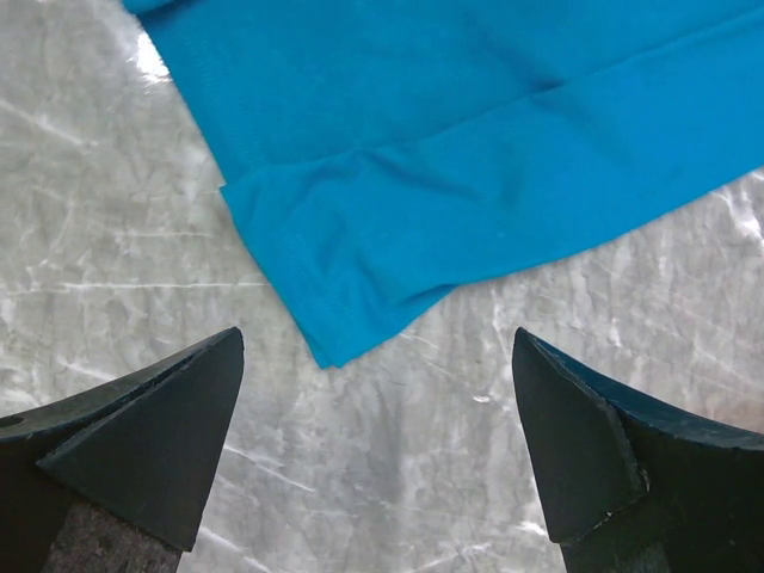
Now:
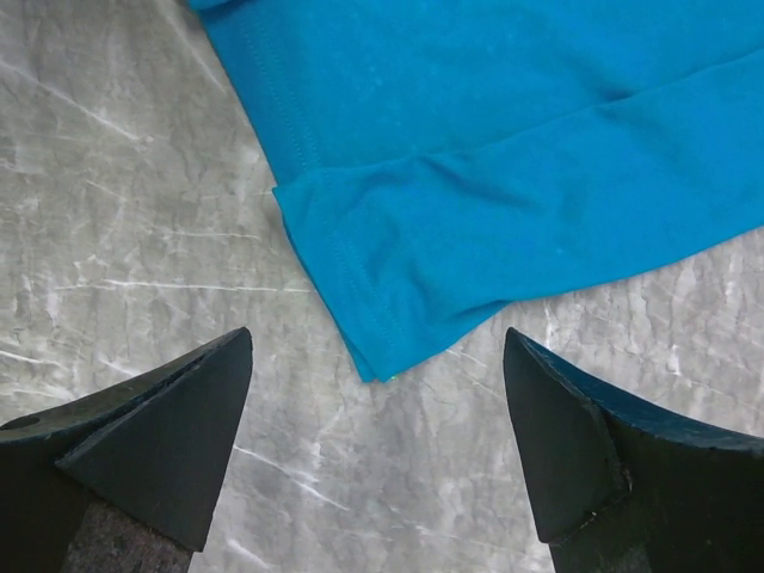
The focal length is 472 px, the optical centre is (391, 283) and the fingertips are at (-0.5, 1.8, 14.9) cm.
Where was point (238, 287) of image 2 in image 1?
[193, 284]
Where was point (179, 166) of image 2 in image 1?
[126, 168]
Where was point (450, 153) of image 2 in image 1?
[391, 146]
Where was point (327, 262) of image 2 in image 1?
[278, 256]
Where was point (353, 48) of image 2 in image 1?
[293, 47]
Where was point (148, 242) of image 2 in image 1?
[100, 245]
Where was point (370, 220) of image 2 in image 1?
[317, 214]
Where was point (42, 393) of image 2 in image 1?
[2, 398]
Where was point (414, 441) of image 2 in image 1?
[373, 421]
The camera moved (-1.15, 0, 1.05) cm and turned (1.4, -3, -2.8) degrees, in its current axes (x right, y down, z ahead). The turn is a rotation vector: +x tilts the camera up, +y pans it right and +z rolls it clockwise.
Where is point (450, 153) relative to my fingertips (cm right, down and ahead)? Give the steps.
Match in image 1: (391, 146)
Lens distortion: small
Corrected for the turn = (391, 146) rotated by (-1.4, 3, 2.8) degrees = (422, 159)
Parallax in x = 422 - 450 = -28 px
Pixels from centre = 422 - 391 = 31 px
Depth = (focal length * move right - pixels from centre * move ahead) / parallax = (472 * (-1.15) - 31 * 1.05) / (-28) = (-542.8 - 32.55) / (-28) = -575.35 / (-28) = 20.5 cm
Right of the camera = (x - centre x) * depth / focal length = (450 - 391) * 20.5 / 472 = 2.6 cm
Down from the camera = (y - centre y) * depth / focal length = (153 - 283) * 20.5 / 472 = -5.6 cm
From the fingertips = (right, down, depth) - fingertips = (2.6, -5.6, 20.5) - (-0.5, 1.8, 14.9) = (3.1, -7.4, 5.6) cm
Between the fingers? no
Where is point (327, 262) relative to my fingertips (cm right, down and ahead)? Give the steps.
Match in image 1: (278, 256)
Lens distortion: small
Corrected for the turn = (278, 256) rotated by (-1.4, 3, 2.8) degrees = (305, 263)
Parallax in x = 305 - 327 = -22 px
Pixels from centre = 305 - 391 = -86 px
Depth = (focal length * move right - pixels from centre * move ahead) / parallax = (472 * (-1.15) - (-86) * 1.05) / (-22) = (-542.8 - (-90.3)) / (-22) = -452.5 / (-22) = 20.6 cm
Right of the camera = (x - centre x) * depth / focal length = (327 - 391) * 20.6 / 472 = -2.8 cm
Down from the camera = (y - centre y) * depth / focal length = (262 - 283) * 20.6 / 472 = -0.9 cm
From the fingertips = (right, down, depth) - fingertips = (-2.8, -0.9, 20.6) - (-0.5, 1.8, 14.9) = (-2.3, -2.7, 5.7) cm
Between the fingers? no
